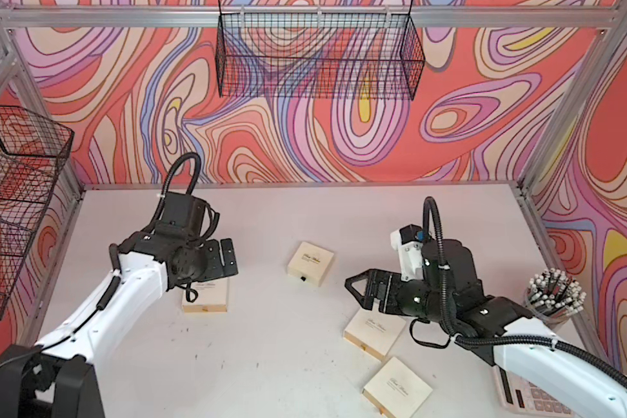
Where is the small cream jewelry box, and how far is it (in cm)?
(309, 263), 102.8 cm
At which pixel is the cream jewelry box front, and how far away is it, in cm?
(396, 390), 85.3 cm
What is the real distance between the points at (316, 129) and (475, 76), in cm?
36.8
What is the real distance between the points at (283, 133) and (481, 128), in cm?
47.7
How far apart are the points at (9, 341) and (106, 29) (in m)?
0.67
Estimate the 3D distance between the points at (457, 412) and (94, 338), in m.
0.68
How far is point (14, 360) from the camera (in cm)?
44.4
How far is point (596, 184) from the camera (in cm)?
100.5
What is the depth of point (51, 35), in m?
0.95
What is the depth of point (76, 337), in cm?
47.8
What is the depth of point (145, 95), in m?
1.06
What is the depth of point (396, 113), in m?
1.11
